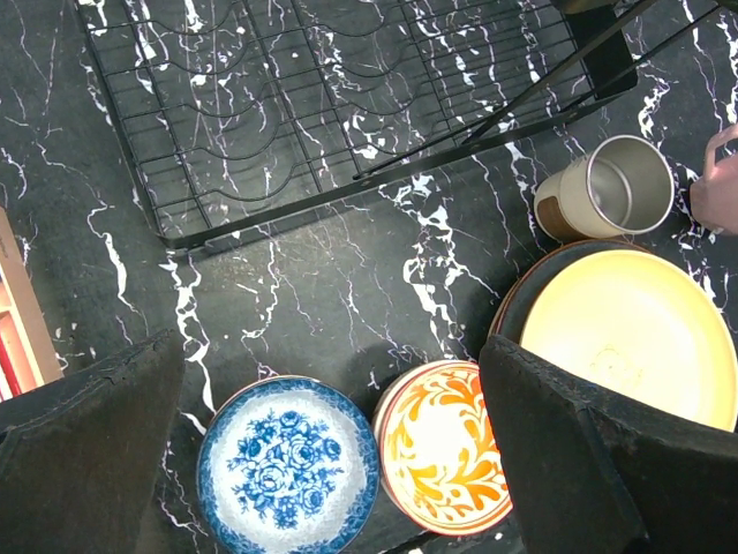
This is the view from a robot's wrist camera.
A string stretched from pixel (656,25) to pixel (622,470) would measure 59 centimetres.
Of pixel (195,67) and pixel (622,470), the one in front from the camera's view is pixel (622,470).
By my estimate, pixel (581,330) is 42 centimetres from the camera.
The camera sees pixel (449,152) at a depth of 43 centimetres.
The distance between the lens and pixel (706,99) is 53 centimetres.
